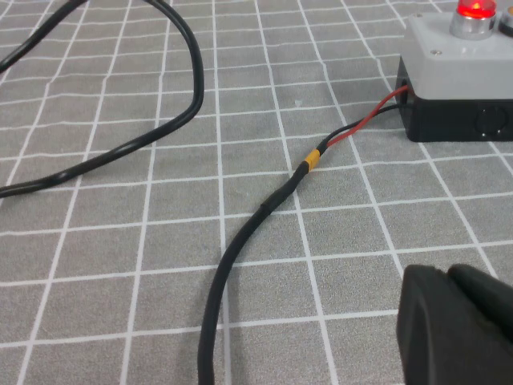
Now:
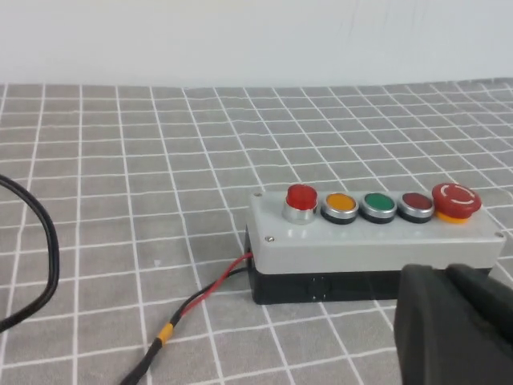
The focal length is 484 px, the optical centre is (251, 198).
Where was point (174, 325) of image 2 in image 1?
[320, 153]
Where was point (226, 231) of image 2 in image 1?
[372, 76]
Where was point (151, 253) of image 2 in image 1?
[291, 95]
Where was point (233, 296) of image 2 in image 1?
[384, 134]
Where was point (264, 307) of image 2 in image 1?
[421, 144]
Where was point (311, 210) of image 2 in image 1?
[488, 22]
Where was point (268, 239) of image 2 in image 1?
[434, 53]
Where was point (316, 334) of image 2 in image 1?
[486, 170]
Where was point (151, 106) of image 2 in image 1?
out of view
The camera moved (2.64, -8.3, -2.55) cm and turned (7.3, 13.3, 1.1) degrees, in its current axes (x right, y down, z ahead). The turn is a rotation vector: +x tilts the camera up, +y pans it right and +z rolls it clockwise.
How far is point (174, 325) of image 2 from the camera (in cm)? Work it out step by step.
Match in image 1: (320, 153)
Lens distortion: small
Corrected for the turn = (320, 153) rotated by (-7.3, -13.3, -1.1) degrees = (207, 215)
Parallax in y = 215 - 325 = -110 px
Pixels from centre = 215 - 198 = 17 px
Depth = (focal length × move down - pixels from centre × move ahead) / parallax = (484 × (-8.3) - 17 × (-2.55)) / (-110) = (-4017.2 - (-43.35)) / (-110) = -3973.85 / (-110) = 36.1 cm
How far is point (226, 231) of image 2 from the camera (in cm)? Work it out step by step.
Match in image 1: (372, 76)
Lens distortion: small
Corrected for the turn = (372, 76) rotated by (-7.3, -13.3, -1.1) degrees = (254, 142)
Parallax in y = 142 - 231 = -89 px
Pixels from centre = 142 - 198 = -56 px
Depth = (focal length × move down - pixels from centre × move ahead) / parallax = (484 × (-8.3) - (-56) × (-2.55)) / (-89) = (-4017.2 - 142.8) / (-89) = -4160 / (-89) = 46.7 cm
